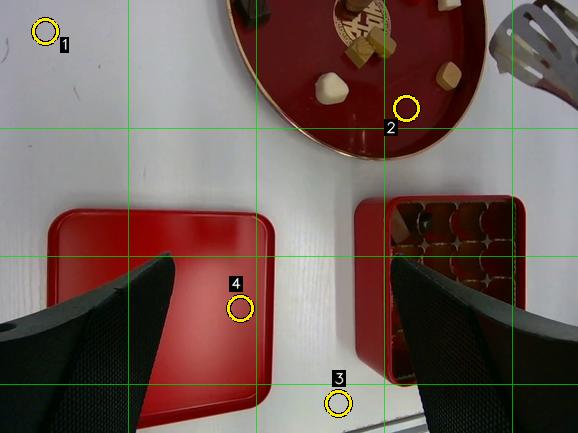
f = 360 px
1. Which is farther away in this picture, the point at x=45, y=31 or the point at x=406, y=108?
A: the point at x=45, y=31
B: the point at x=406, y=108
B
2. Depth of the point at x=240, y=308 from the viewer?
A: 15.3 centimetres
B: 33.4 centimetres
B
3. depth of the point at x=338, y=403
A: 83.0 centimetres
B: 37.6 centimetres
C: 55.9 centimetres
B
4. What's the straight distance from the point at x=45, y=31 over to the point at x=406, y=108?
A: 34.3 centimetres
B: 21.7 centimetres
A
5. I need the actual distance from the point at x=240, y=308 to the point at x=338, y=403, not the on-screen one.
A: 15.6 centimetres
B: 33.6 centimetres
A
